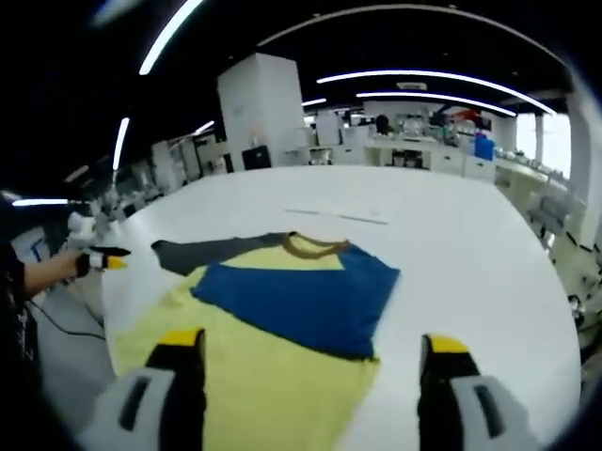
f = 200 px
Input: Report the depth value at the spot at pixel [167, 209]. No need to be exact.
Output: In this image, the depth of the spot at pixel [167, 209] is roughly 0.9m.
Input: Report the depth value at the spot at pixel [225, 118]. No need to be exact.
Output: In this image, the depth of the spot at pixel [225, 118] is roughly 2.6m.
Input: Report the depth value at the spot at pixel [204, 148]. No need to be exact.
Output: In this image, the depth of the spot at pixel [204, 148] is roughly 5.1m.
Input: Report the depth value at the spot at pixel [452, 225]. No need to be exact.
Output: In this image, the depth of the spot at pixel [452, 225] is roughly 0.4m.
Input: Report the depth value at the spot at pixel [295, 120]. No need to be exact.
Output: In this image, the depth of the spot at pixel [295, 120] is roughly 2.9m.
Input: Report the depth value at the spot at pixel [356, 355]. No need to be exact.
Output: In this image, the depth of the spot at pixel [356, 355] is roughly 0.2m.
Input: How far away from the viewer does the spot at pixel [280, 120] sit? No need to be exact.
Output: The spot at pixel [280, 120] appears at a camera distance of 2.6m.
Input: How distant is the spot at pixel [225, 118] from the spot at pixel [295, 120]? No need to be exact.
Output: The 3D distance between the spot at pixel [295, 120] and the spot at pixel [225, 118] comes to 1.2m.
